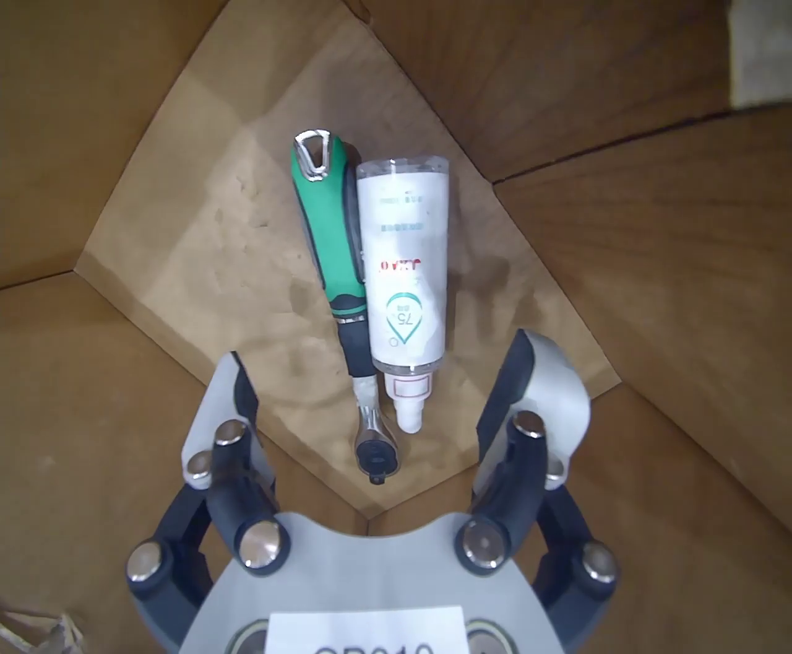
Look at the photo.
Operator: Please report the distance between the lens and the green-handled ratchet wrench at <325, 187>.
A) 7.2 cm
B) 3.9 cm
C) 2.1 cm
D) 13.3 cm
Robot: D) 13.3 cm
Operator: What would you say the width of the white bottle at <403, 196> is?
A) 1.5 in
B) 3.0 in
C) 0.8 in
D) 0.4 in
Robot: A) 1.5 in
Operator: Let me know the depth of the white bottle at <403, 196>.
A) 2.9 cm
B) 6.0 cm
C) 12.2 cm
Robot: C) 12.2 cm
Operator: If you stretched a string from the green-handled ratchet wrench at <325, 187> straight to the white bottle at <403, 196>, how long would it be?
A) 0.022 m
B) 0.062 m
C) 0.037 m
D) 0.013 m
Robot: C) 0.037 m
